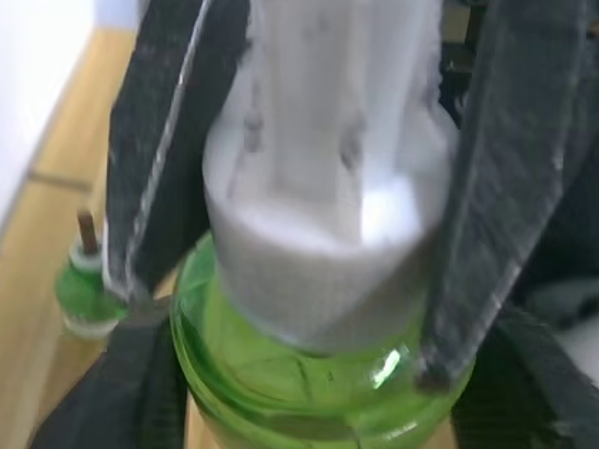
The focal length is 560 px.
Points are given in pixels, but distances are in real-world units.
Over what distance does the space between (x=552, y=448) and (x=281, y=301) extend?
3.4cm

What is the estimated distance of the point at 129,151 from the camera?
0.201 ft

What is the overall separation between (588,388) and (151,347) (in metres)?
0.05

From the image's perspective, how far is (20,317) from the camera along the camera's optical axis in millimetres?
325

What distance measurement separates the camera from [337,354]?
0.06 meters

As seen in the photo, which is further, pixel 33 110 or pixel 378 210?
pixel 33 110

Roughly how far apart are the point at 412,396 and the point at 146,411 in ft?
0.11

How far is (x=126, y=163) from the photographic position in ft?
0.20

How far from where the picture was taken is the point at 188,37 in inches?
2.42

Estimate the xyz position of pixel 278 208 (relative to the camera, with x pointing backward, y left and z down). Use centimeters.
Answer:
(-5.2, 0.2, -0.1)

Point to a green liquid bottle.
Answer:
[310, 396]

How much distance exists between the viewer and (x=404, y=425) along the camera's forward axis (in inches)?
2.90

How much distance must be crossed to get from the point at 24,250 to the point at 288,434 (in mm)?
348

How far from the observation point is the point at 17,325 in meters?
0.32

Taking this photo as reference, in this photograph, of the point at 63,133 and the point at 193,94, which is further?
the point at 63,133

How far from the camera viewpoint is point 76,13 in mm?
474

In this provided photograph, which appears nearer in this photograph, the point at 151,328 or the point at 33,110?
the point at 151,328

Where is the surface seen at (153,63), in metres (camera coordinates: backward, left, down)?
(-0.062, 0.016, -0.018)
